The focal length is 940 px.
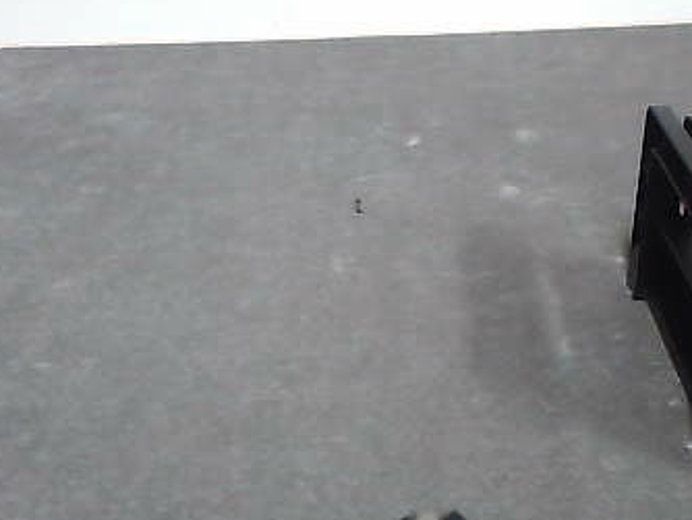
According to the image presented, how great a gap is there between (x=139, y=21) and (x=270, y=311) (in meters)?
0.404

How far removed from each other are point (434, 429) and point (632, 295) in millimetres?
116

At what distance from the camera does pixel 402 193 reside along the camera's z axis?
476mm

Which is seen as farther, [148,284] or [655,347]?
[148,284]

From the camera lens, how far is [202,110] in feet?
1.966

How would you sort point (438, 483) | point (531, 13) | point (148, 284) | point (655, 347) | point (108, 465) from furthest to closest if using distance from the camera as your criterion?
point (531, 13)
point (148, 284)
point (655, 347)
point (108, 465)
point (438, 483)

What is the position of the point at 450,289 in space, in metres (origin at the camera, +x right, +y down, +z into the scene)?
(0.044, 0.012, 0.394)

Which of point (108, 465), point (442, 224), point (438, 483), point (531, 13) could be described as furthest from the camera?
point (531, 13)

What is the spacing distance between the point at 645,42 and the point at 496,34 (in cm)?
10.8

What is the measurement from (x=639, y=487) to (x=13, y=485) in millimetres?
198

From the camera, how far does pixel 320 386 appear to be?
0.341 metres

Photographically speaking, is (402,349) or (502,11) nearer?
(402,349)

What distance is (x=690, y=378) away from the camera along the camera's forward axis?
12.28 inches

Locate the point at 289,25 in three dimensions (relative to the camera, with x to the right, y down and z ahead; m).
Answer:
(-0.041, -0.172, 0.716)

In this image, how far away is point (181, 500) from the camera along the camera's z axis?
0.296 metres

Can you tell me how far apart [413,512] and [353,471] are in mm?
27

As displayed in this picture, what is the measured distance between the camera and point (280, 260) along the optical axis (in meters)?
0.426

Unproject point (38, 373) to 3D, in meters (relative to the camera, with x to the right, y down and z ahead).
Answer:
(-0.114, 0.043, 0.362)

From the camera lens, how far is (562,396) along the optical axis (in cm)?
32.5

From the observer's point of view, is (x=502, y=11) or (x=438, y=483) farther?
(x=502, y=11)

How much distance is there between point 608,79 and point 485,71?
0.081m

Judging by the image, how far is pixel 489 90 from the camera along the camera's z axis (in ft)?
1.962

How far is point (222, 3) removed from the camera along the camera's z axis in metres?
0.711
